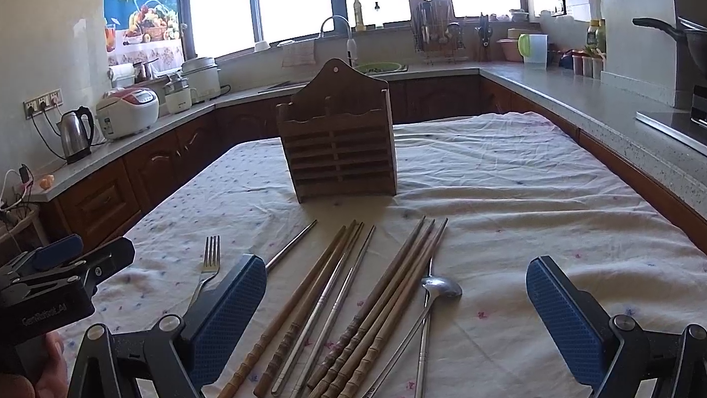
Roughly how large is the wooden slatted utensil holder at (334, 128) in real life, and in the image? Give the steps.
Actual size ~ 18.7 cm
Edge pixels: (328, 60), (341, 194)
Size in pixels = sqrt((341 - 328)**2 + (194 - 60)**2) = 135 px
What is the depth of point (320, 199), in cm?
41.6
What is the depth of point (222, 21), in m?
1.974
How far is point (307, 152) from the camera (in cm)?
39.2
